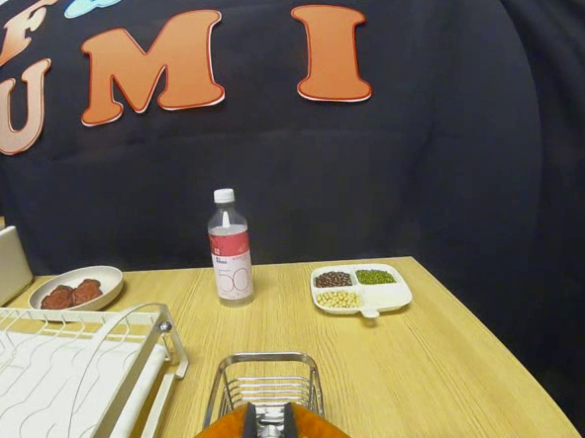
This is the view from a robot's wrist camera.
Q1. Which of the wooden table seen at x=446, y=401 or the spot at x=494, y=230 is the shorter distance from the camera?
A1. the wooden table seen at x=446, y=401

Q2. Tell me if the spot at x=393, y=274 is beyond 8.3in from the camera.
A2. yes

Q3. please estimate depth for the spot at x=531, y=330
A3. around 23.8in

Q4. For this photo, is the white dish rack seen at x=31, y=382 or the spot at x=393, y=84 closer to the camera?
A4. the white dish rack seen at x=31, y=382

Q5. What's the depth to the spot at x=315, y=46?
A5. around 23.2in

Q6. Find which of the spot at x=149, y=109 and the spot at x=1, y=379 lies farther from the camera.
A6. the spot at x=149, y=109

